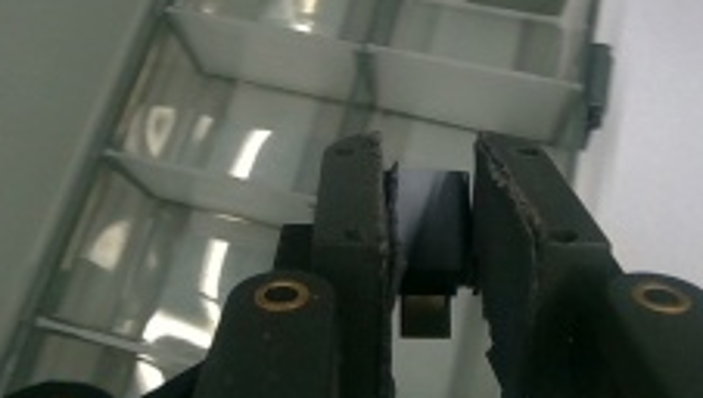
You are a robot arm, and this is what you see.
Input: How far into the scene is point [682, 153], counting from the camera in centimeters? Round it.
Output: 22
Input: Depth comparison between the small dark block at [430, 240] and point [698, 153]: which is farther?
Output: point [698, 153]
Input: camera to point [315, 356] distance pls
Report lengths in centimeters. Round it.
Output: 6
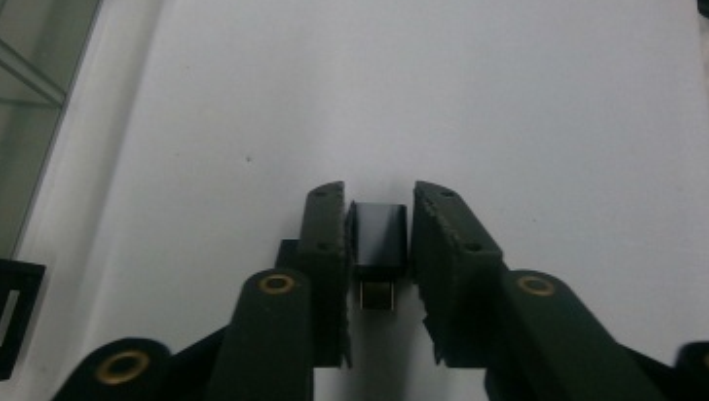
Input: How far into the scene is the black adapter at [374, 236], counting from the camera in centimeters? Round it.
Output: 9
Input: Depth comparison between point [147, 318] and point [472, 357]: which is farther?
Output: point [147, 318]
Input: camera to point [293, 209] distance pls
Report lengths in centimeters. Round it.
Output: 12
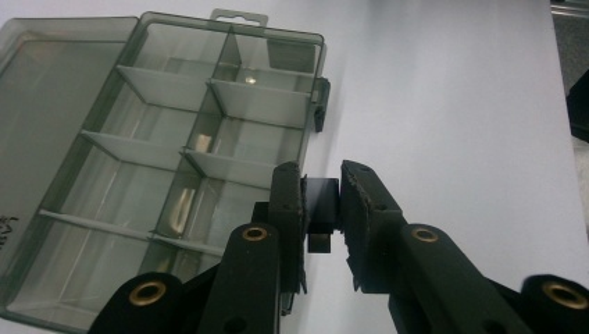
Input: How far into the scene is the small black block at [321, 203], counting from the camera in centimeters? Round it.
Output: 9
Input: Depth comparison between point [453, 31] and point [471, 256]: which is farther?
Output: point [453, 31]
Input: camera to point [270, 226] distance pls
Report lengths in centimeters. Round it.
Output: 7
